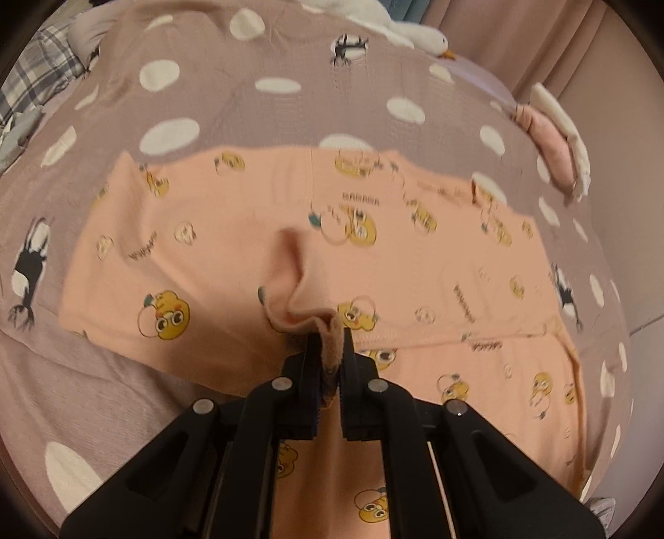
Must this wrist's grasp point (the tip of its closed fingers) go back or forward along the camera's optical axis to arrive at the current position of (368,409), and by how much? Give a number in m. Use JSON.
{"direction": "back", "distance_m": 0.059}

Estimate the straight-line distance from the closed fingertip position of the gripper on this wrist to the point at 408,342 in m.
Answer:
0.051

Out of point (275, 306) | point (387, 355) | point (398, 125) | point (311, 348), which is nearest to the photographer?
point (311, 348)

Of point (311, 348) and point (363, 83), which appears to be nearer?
point (311, 348)

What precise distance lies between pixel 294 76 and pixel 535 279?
0.437 metres

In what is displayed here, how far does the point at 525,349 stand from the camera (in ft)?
0.561

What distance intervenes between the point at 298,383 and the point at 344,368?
1.8 cm

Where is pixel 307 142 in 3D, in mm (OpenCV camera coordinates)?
(-26, -131, 234)

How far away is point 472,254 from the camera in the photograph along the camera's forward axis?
205mm

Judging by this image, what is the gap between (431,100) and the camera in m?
0.357

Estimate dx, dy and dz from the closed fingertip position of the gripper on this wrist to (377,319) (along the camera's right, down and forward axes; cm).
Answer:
(2.7, -0.6, 2.1)

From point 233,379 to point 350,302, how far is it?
0.081 m

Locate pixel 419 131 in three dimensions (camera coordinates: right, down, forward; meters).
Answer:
(0.126, -0.204, 0.315)

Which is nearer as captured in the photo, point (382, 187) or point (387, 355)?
point (387, 355)

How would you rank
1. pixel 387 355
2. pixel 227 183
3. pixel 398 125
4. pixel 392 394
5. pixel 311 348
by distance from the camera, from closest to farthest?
1. pixel 392 394
2. pixel 311 348
3. pixel 387 355
4. pixel 227 183
5. pixel 398 125

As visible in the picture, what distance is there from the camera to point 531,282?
0.215 m

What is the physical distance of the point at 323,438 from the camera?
0.108 metres

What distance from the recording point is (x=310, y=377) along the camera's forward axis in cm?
8.5

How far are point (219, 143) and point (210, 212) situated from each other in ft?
0.341

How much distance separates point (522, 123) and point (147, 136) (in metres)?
0.699

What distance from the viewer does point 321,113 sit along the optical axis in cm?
27.2

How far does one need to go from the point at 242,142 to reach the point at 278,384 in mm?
220

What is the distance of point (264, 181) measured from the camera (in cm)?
18.0

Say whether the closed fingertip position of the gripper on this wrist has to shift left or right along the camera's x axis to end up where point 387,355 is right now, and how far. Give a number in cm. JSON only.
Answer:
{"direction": "right", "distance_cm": 3.3}

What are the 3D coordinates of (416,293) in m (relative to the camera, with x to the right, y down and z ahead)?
(0.057, 0.015, 0.170)

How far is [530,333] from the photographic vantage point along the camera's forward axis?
0.590 feet

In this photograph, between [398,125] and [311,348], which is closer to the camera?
[311,348]
